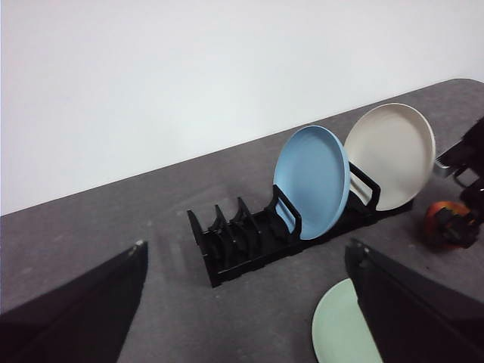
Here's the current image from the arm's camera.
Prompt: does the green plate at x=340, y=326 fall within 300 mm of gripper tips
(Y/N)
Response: N.

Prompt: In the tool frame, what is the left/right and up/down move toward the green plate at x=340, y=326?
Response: Right: 133 mm, down: 294 mm.

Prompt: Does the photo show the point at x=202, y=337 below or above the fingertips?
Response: Below.

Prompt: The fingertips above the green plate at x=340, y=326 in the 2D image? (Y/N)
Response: Y.

